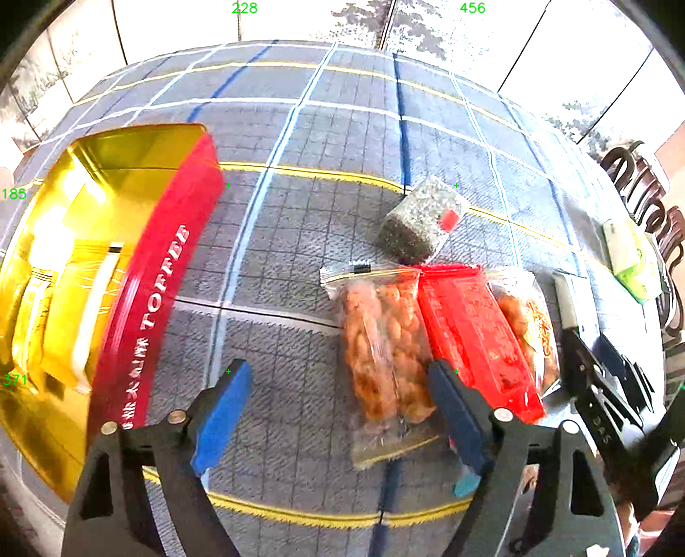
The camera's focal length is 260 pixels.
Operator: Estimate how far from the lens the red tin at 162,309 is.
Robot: Somewhere near 12.1 cm.
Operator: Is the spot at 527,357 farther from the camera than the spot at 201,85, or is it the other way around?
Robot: The spot at 201,85 lies farther out.
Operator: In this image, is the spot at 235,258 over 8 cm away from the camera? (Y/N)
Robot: Y
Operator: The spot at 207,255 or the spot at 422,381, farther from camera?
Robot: That would be the spot at 207,255.
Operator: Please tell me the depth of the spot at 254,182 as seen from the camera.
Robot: 16.9 cm.
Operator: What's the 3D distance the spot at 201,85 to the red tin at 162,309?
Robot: The distance is about 29.3 cm.
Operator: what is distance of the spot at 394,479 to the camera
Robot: I'd estimate 11.5 cm.
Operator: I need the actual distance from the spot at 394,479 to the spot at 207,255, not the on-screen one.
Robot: 16.9 cm
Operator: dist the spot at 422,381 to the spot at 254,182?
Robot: Approximately 16.5 cm.
